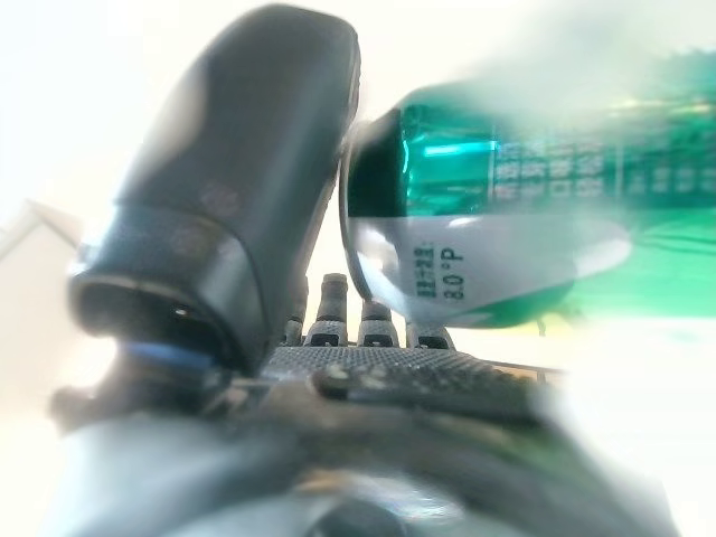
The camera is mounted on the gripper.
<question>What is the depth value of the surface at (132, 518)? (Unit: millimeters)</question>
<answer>It's about 46 mm away.</answer>
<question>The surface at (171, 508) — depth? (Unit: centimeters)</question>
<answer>About 4.6 cm from the camera.</answer>
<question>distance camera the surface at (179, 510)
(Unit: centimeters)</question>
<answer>Depth: 4.6 cm.</answer>
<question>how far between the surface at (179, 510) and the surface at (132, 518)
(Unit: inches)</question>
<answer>Roughly 0.3 in in a straight line.</answer>
